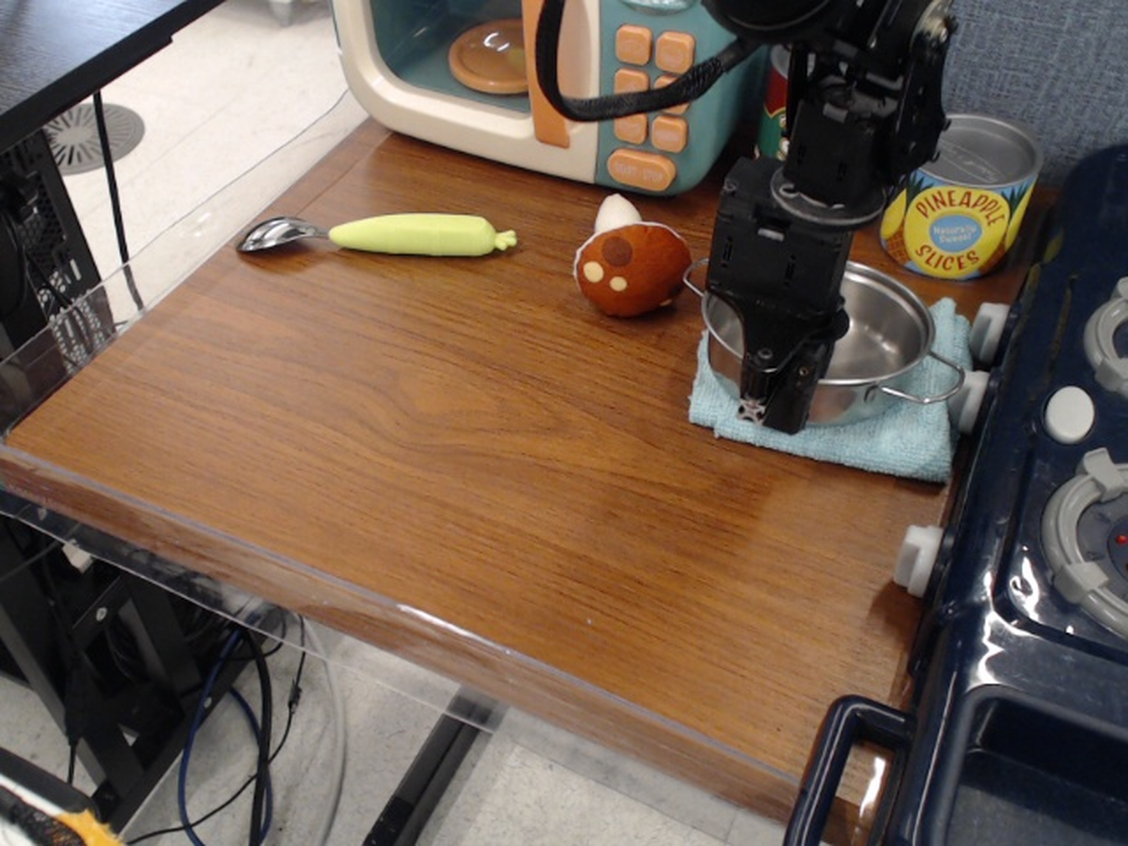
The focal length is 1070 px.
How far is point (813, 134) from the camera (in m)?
0.36
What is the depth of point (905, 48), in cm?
32.6
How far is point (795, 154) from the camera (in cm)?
36.7
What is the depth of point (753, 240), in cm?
38.7
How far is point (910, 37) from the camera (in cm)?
32.4
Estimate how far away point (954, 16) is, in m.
0.33
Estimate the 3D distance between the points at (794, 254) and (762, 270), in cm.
1.4
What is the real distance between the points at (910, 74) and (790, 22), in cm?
6.9
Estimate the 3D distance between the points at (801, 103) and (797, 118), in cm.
0.6
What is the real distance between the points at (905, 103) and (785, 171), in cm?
5.2
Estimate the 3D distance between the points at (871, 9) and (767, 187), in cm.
8.2
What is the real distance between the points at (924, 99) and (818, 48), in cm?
5.4
